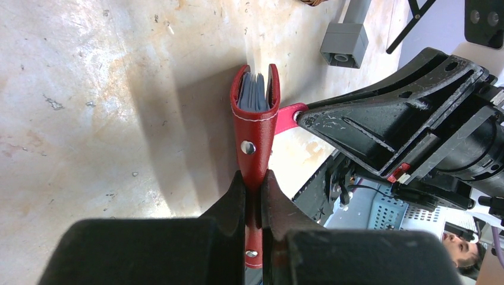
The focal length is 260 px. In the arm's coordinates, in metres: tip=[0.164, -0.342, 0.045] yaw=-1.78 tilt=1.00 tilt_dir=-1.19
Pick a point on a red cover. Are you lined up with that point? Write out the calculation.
Red cover: at (254, 124)
Going straight down, the gripper lands at: (214, 160)
Error right in the picture ≈ -0.027 m (measured parallel to the ground, though from here the point appears right of the landing spot)
Error up in the picture ≈ 0.042 m
Picture right, in the arm's axes = (cos(yaw), sin(yaw)) = (cos(-1.78), sin(-1.78)) = (-0.208, -0.978)
Picture up, in the arm's axes = (-sin(yaw), cos(yaw)) = (0.978, -0.208)
Move = error right × picture right + error up × picture up = -0.027 × (-0.208, -0.978) + 0.042 × (0.978, -0.208) = (0.047, 0.018) m
Target = tip + move = (0.164, -0.342) + (0.047, 0.018) = (0.211, -0.324) m
Distance to move = √(0.047² + 0.018²) = 0.050 m
Lined up (within 0.02 m)? 0.050 ≥ 0.02, so no
